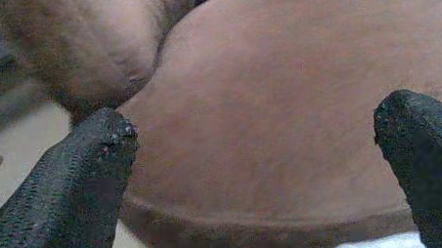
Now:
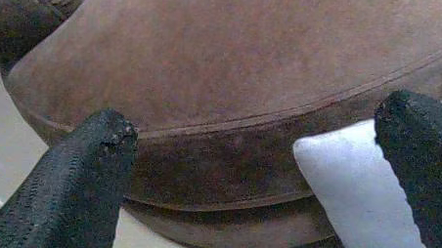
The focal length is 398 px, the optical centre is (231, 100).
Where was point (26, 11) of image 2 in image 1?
[107, 85]
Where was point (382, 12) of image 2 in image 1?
hidden
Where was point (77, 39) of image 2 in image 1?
[149, 117]
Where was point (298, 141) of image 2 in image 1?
[338, 246]
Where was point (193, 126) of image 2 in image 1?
[247, 219]
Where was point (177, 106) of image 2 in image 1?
[235, 199]
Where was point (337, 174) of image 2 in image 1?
out of view
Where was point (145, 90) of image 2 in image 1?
[207, 179]
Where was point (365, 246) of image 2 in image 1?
out of view
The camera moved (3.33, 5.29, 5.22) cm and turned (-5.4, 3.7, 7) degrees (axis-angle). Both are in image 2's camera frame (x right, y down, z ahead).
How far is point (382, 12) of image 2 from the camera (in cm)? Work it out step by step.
In image 1: hidden, so can't triangulate
Depth ≈ 31.7 cm
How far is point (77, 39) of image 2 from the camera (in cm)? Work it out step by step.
In image 1: (149, 117)
Lens distortion: small
With the camera's turn undone = (149, 117) rotated by (5.4, -3.7, -7) degrees = (122, 91)
Parallax in y = 91 − 39 = 52 px
Pixels from centre = 91 − 100 = -9 px
Depth = (focal length × move down − pixels from centre × move ahead) ÷ parallax = (398 × 5.29 − (-9) × 5.22) ÷ 52 = (2105.42 − (-46.98)) ÷ 52 = 2152.4 ÷ 52 = 41.4 cm
